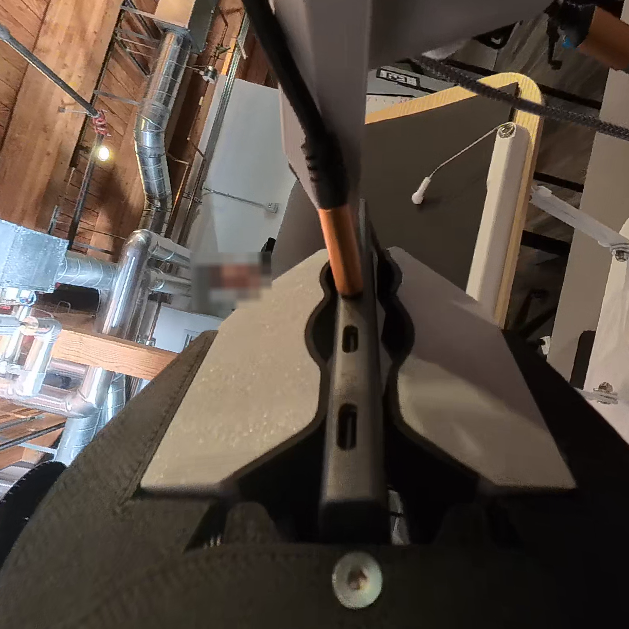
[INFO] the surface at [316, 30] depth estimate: 0.067 meters
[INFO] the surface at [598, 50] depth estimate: 0.392 meters
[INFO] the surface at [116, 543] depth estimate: 0.061 meters
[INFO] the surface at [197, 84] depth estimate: 4.145 meters
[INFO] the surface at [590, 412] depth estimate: 0.070 meters
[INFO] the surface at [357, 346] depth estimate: 0.086 meters
